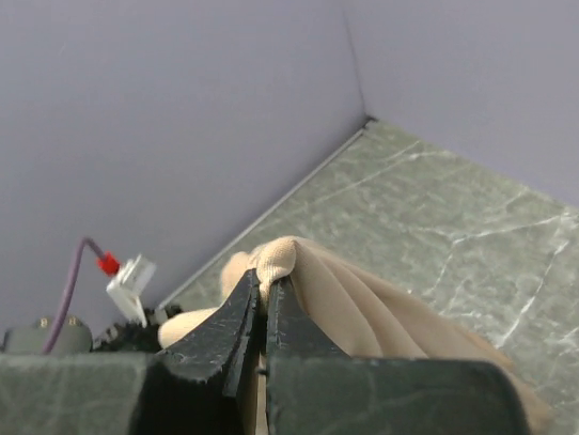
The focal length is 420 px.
[request] Can you tell me which is farther away, the spot at pixel (x=87, y=104) or the spot at pixel (x=568, y=388)?
[reply] The more distant is the spot at pixel (x=87, y=104).
[request] does the spot at pixel (x=95, y=356) sit closer to the lens than the spot at pixel (x=128, y=108) does
Answer yes or no.
[reply] Yes.
[request] Find the distance between the spot at pixel (x=185, y=10) and the camera. Give it in cm. Roughly is fine.
[reply] The depth is 63 centimetres.
[request] Please tell me the depth of the spot at pixel (x=498, y=207) as seen from the camera. Give it in cm. Roughly is fine.
[reply] Maybe 70 centimetres.
